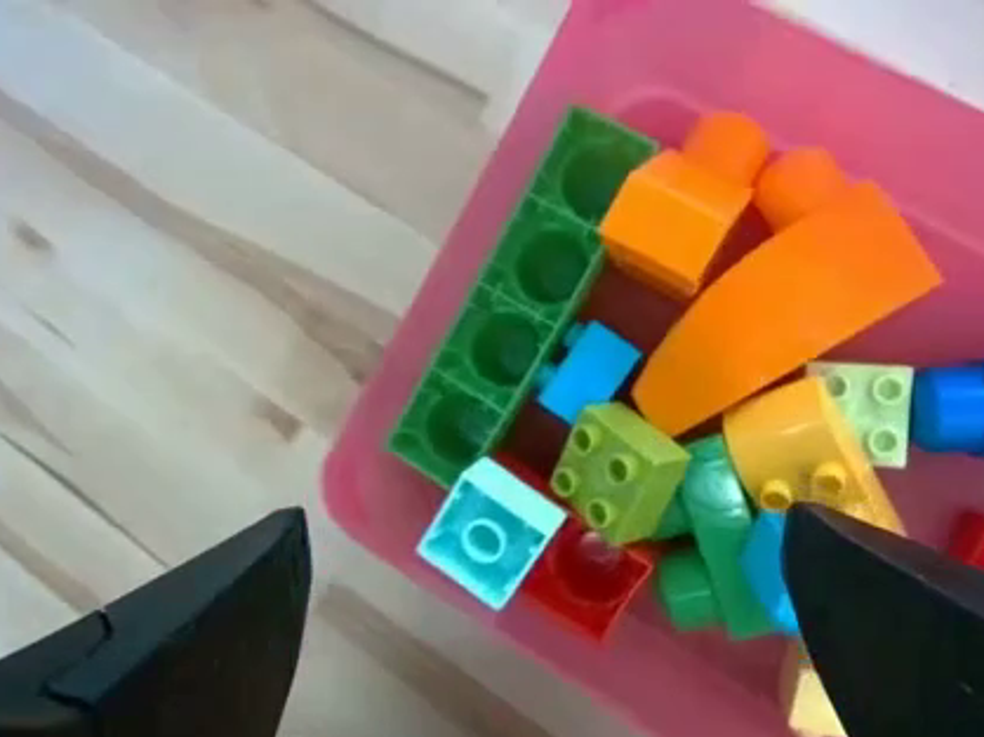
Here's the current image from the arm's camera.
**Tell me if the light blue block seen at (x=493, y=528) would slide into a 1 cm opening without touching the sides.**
no

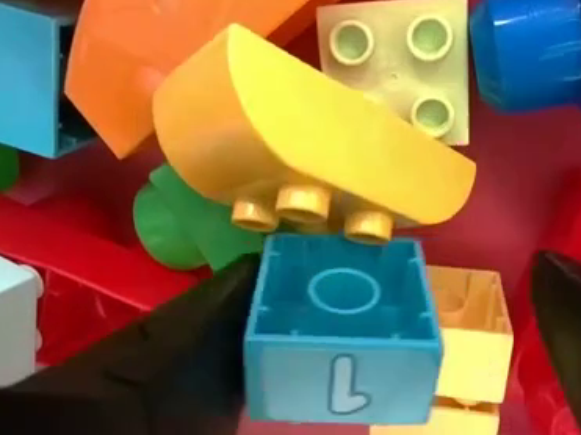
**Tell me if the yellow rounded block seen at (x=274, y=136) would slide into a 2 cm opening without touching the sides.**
no

